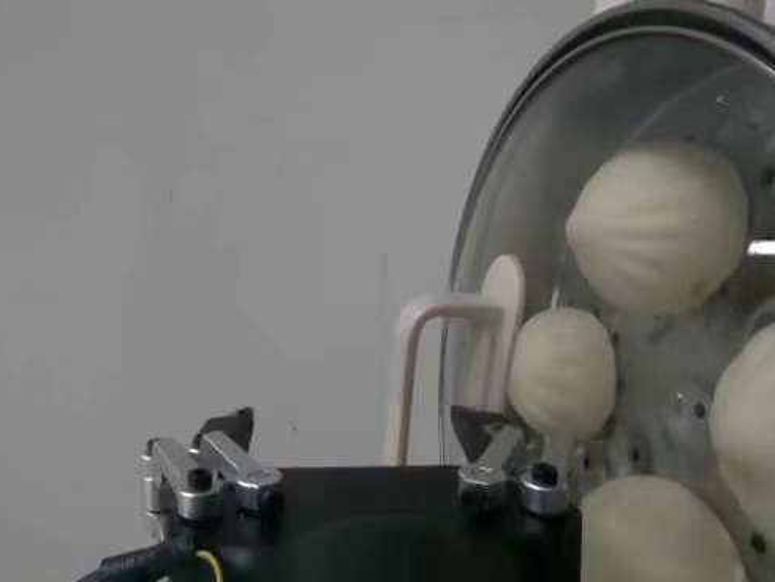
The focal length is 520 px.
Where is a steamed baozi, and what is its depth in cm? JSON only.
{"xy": [657, 223], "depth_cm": 20.3}
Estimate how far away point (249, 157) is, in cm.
50.9
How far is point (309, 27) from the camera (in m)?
0.498
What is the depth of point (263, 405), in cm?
53.9
